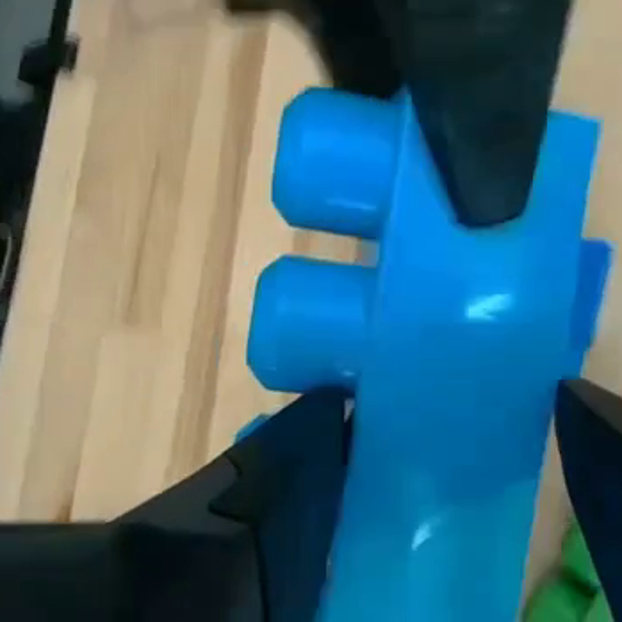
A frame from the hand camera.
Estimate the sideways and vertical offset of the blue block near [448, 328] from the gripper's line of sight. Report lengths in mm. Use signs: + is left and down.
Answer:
(+1, -16)
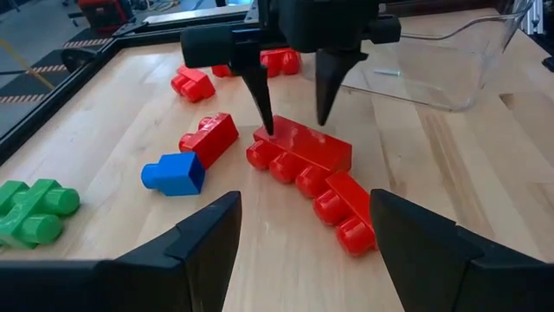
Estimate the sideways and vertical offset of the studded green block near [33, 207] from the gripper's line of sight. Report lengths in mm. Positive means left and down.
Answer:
(+251, +81)
